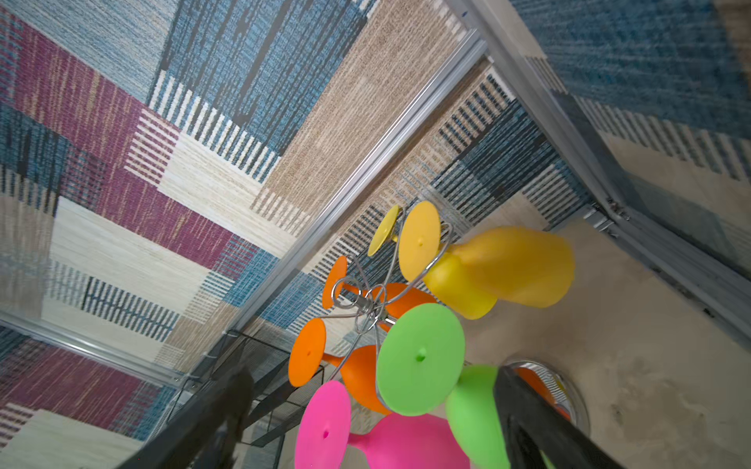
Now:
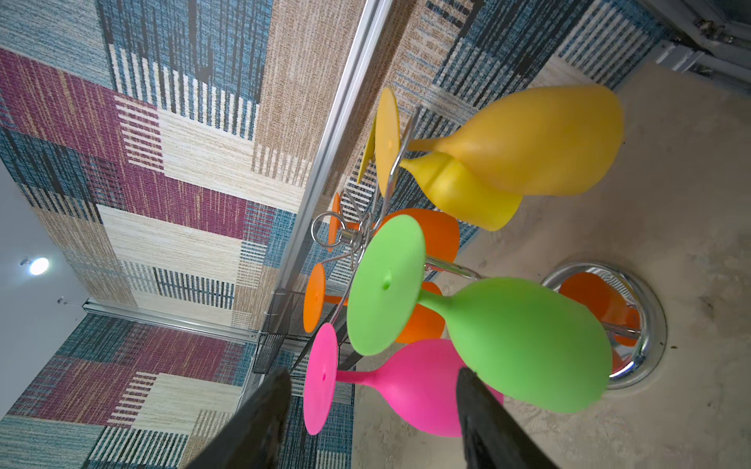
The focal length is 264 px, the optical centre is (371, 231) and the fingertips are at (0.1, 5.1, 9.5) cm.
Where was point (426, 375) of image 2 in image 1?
[417, 448]
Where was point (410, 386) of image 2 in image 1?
[398, 455]
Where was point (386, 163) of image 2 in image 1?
[414, 253]
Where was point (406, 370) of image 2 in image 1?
[396, 440]
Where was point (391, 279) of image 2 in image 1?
[426, 353]
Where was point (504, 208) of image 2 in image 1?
[484, 305]
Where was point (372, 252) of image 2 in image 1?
[405, 326]
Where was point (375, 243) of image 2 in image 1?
[408, 319]
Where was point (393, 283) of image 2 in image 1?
[429, 357]
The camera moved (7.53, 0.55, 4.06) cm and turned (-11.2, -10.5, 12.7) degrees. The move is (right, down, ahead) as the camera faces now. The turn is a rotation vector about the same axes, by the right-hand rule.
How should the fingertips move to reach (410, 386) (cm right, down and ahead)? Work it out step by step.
In image 1: (398, 455)
Lens distortion: small
Corrected for the turn = (398, 455) rotated by (11.2, 10.5, -12.7) degrees = (481, 371)
Disparity in x = 481 - 410 = 71 px
Pixels from centre = 481 - 371 = 110 px
Depth = (focal length * move right - pixels from centre * move ahead) / disparity = (264 * 7.53 - 110 * 4.06) / 71 = (1987.92 - 446.6) / 71 = 1541.32 / 71 = 21.7 cm
Right of the camera ≈ 3.2 cm
Down from the camera ≈ 11.9 cm
From the fingertips = (right, down, depth) - fingertips = (3.2, 11.9, 21.7) - (0.1, 5.1, 9.5) = (3.1, 6.8, 12.2) cm
Would the fingertips close on that exact spot? no
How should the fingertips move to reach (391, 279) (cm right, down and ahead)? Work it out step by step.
In image 1: (426, 353)
Lens distortion: small
Corrected for the turn = (426, 353) rotated by (11.2, 10.5, -12.7) degrees = (494, 281)
Disparity in x = 494 - 391 = 103 px
Pixels from centre = 494 - 371 = 123 px
Depth = (focal length * move right - pixels from centre * move ahead) / disparity = (264 * 7.53 - 123 * 4.06) / 103 = (1987.92 - 499.38) / 103 = 1488.54 / 103 = 14.5 cm
Right of the camera = (x - centre x) * depth / focal length = (391 - 371) * 14.5 / 264 = 1.1 cm
Down from the camera = (y - centre y) * depth / focal length = (279 - 231) * 14.5 / 264 = 2.6 cm
From the fingertips = (right, down, depth) - fingertips = (1.1, 2.6, 14.5) - (0.1, 5.1, 9.5) = (1.0, -2.5, 5.0) cm
Would the fingertips close on that exact spot? no
